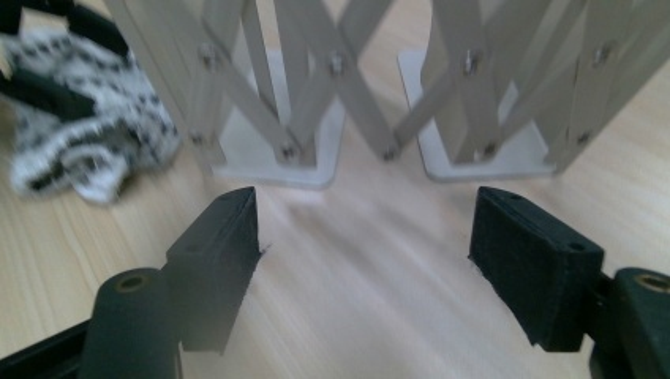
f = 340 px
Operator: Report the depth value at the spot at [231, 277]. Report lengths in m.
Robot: 0.080 m, roughly.
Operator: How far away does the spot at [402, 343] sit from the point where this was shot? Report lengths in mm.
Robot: The spot at [402, 343] sits about 165 mm away.
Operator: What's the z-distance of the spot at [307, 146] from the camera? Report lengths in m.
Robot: 0.180 m.
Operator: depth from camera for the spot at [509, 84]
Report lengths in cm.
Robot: Its depth is about 14.6 cm.
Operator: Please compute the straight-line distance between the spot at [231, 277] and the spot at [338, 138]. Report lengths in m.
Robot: roughly 0.171 m
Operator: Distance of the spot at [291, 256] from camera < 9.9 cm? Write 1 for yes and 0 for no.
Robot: 0
